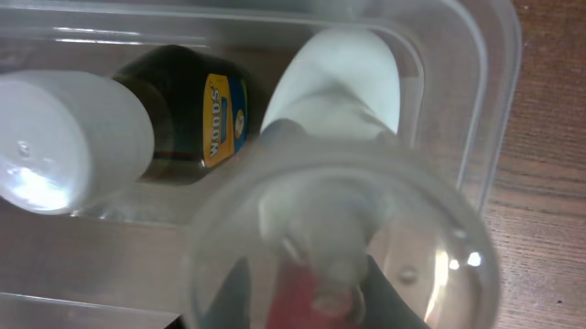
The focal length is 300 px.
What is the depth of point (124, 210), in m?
0.20
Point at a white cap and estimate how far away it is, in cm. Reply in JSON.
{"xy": [78, 136], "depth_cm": 5.7}
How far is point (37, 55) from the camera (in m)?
0.17
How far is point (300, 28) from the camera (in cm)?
15.1
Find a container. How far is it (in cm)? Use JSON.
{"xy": [94, 264], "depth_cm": 21.4}
